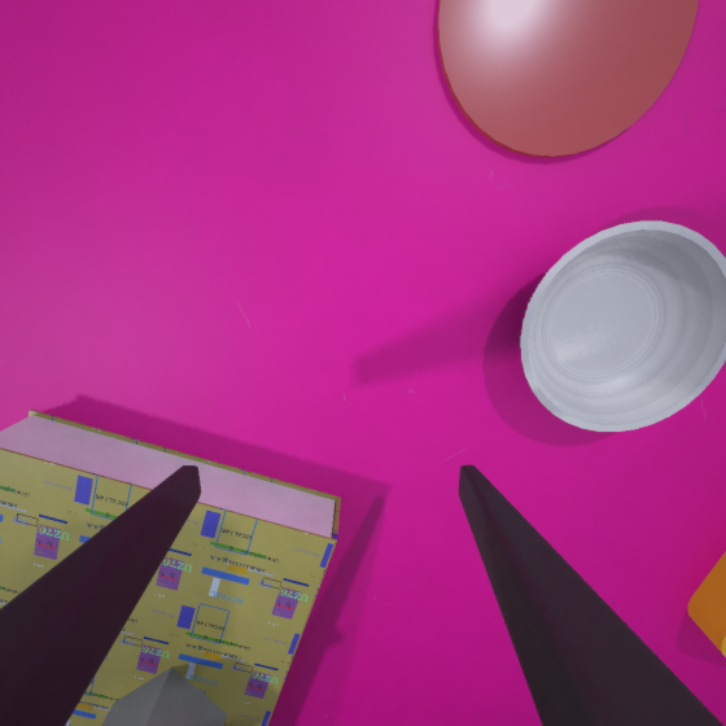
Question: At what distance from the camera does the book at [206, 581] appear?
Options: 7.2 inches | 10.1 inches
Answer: 7.2 inches

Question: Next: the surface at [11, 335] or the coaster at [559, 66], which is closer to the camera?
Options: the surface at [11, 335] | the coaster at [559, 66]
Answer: the coaster at [559, 66]

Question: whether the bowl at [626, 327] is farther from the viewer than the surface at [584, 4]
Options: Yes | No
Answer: Yes

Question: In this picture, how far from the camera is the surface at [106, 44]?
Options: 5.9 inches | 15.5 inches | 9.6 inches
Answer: 5.9 inches

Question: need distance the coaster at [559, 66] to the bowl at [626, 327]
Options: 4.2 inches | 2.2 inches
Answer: 4.2 inches

